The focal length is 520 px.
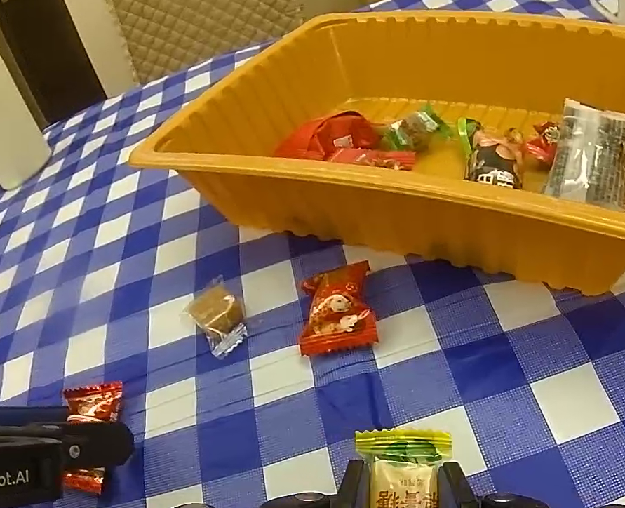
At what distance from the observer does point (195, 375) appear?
9.37 inches

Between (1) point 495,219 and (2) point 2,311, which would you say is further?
(2) point 2,311

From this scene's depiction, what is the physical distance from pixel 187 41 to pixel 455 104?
38.48 inches

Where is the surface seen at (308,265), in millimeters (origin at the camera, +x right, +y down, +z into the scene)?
(-2, 6, 267)

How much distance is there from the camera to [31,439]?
143mm

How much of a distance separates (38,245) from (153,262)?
14.5 cm

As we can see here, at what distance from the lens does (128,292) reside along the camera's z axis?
296 mm

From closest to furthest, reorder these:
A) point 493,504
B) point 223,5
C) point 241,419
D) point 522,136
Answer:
point 493,504 < point 241,419 < point 522,136 < point 223,5

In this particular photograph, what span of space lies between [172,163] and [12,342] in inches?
6.58

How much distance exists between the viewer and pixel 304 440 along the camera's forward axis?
19.7 cm

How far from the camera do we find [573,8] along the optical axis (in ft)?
1.53

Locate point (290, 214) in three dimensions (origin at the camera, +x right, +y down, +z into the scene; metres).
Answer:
(-0.012, -0.021, 0.271)

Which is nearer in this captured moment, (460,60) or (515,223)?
(515,223)

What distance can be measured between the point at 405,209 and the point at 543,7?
40.1 centimetres

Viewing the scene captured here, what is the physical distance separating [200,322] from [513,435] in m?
0.15

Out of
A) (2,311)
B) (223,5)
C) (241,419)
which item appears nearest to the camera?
(241,419)

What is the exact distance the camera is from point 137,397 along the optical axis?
0.24m

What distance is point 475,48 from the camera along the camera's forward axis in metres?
0.33

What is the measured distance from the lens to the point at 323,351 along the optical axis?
221 mm

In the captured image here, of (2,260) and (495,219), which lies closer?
(495,219)

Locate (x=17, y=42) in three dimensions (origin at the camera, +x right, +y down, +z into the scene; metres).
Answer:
(-1.805, -1.331, 2.620)

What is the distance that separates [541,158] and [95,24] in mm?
1327

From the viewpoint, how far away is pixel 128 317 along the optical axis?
0.28 m
